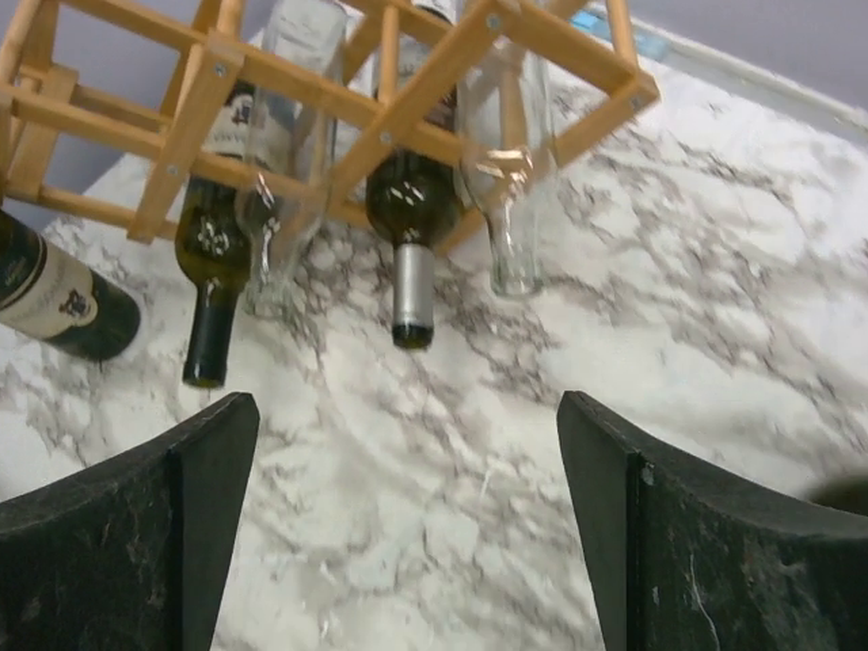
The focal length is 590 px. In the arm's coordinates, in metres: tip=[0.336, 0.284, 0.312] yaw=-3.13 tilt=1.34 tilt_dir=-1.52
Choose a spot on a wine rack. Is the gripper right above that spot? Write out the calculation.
Wine rack: at (33, 105)
Going straight down, the gripper lands at: (504, 543)
Error right in the picture: about -0.255 m
Error up in the picture: about 0.236 m
Picture right, in the arm's axes = (cos(yaw), sin(yaw)) = (cos(-3.13), sin(-3.13)) = (-1.000, -0.012)
Picture up, in the arm's axes = (-sin(yaw), cos(yaw)) = (0.012, -1.000)
Move = error right * picture right + error up * picture up = -0.255 * (-1.000, -0.012) + 0.236 * (0.012, -1.000) = (0.258, -0.233) m
Goal = tip + move = (0.336, 0.284) + (0.258, -0.233) = (0.594, 0.051) m
Distance to move = sqrt(0.258^2 + (-0.233)^2) = 0.348 m
Lined up (within 0.02 m)? 0.348 >= 0.02, so no
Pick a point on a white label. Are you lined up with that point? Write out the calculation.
White label: at (53, 305)
Going straight down, the gripper lands at: (504, 543)
Error right in the picture: about -0.333 m
Error up in the picture: about 0.174 m
Picture right, in the arm's axes = (cos(yaw), sin(yaw)) = (cos(-3.13), sin(-3.13)) = (-1.000, -0.012)
Picture up, in the arm's axes = (-sin(yaw), cos(yaw)) = (0.012, -1.000)
Move = error right * picture right + error up * picture up = -0.333 * (-1.000, -0.012) + 0.174 * (0.012, -1.000) = (0.335, -0.170) m
Goal = tip + move = (0.336, 0.284) + (0.335, -0.170) = (0.671, 0.114) m
Distance to move = sqrt(0.335^2 + (-0.170)^2) = 0.376 m
Lined up (within 0.02 m)? 0.376 >= 0.02, so no
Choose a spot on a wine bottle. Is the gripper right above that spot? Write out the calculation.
Wine bottle: at (213, 244)
Going straight down, the gripper lands at: (504, 543)
Error right in the picture: about -0.195 m
Error up in the picture: about 0.205 m
Picture right, in the arm's axes = (cos(yaw), sin(yaw)) = (cos(-3.13), sin(-3.13)) = (-1.000, -0.012)
Picture up, in the arm's axes = (-sin(yaw), cos(yaw)) = (0.012, -1.000)
Move = error right * picture right + error up * picture up = -0.195 * (-1.000, -0.012) + 0.205 * (0.012, -1.000) = (0.197, -0.203) m
Goal = tip + move = (0.336, 0.284) + (0.197, -0.203) = (0.533, 0.081) m
Distance to move = sqrt(0.197^2 + (-0.203)^2) = 0.283 m
Lined up (within 0.02 m)? 0.283 >= 0.02, so no
